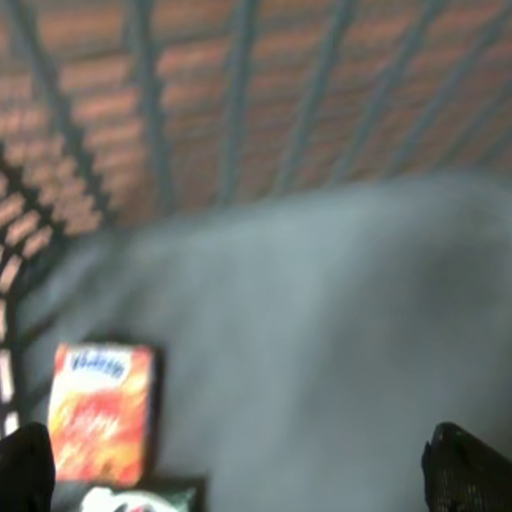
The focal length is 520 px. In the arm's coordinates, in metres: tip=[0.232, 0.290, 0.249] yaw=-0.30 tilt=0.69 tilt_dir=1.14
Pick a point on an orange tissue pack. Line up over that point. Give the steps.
Orange tissue pack: pixel (102, 382)
Going straight down, the gripper lands at: (193, 409)
Error right in the image ≈ -0.053 m
Error up in the image ≈ 0.014 m
Image right, in the arm's axes = (cos(yaw), sin(yaw)) = (cos(-0.30), sin(-0.30)) = (0.955, -0.296)
Image up, in the arm's axes = (-sin(yaw), cos(yaw)) = (0.296, 0.955)
Move = error right × image right + error up × image up = -0.053 × (0.955, -0.296) + 0.014 × (0.296, 0.955) = (-0.046, 0.029) m
Target = tip + move = (0.232, 0.290) + (-0.046, 0.029) = (0.186, 0.319) m
Length of the move = √((-0.046)² + 0.029²) = 0.054 m
Lined up before the move (within 0.02 m)? 0.054 ≥ 0.02, so no
